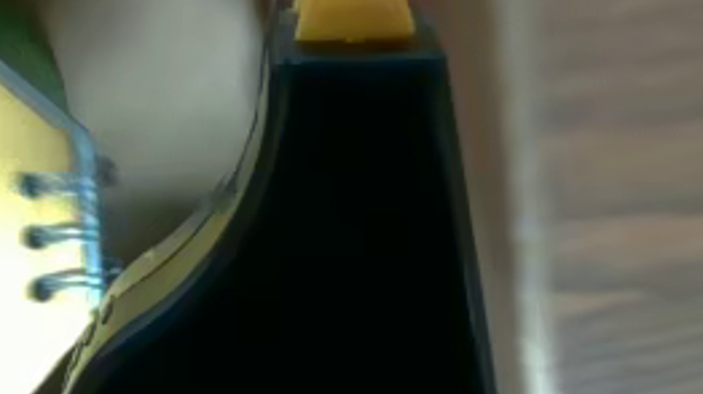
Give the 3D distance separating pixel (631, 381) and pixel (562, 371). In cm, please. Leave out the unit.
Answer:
2.0
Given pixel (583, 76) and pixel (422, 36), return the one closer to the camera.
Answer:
pixel (422, 36)
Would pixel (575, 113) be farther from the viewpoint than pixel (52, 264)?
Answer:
Yes.
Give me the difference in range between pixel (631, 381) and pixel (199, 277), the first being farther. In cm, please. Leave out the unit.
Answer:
17.4
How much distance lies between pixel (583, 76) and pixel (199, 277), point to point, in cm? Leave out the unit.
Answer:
18.3
